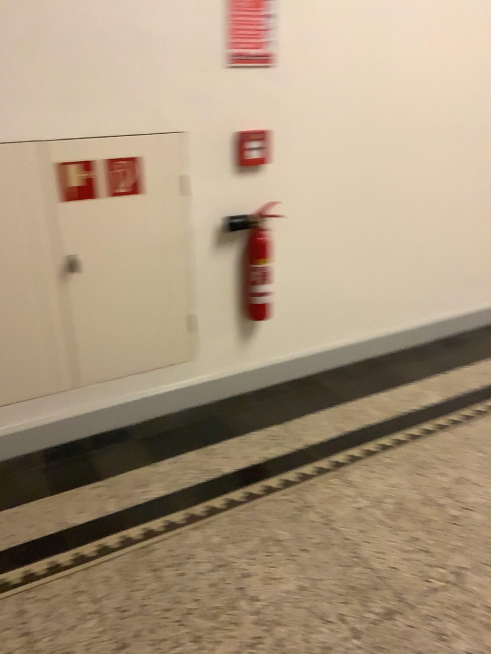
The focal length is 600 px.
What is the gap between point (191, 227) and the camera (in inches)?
95.8

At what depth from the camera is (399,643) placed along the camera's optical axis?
1.63m

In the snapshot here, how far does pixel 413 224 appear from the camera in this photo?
292 centimetres

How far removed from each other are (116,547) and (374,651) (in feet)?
2.81

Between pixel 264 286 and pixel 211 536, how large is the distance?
44.6 inches

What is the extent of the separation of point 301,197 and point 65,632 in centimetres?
185

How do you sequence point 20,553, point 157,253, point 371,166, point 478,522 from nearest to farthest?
point 20,553
point 478,522
point 157,253
point 371,166

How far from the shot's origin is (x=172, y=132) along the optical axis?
2.26 m

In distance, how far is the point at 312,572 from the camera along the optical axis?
1.86 meters

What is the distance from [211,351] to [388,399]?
0.88 m

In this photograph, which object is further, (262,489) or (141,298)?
(141,298)

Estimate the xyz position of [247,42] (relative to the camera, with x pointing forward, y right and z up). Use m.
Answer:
(2.26, 0.01, 1.06)

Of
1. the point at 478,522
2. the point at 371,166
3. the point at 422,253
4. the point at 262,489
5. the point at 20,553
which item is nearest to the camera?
the point at 20,553

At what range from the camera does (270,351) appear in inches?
111

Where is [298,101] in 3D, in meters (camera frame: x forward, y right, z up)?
(2.43, 0.21, 0.91)

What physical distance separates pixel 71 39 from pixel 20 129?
0.34 m

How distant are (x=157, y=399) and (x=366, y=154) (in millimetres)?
1414

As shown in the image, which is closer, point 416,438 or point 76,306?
point 76,306

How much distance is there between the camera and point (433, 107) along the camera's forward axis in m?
2.71

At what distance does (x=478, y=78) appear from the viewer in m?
2.76

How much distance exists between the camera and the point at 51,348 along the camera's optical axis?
2.36m

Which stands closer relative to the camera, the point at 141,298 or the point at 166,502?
the point at 166,502

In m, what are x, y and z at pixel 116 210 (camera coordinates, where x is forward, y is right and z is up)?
(2.28, -0.49, 0.44)
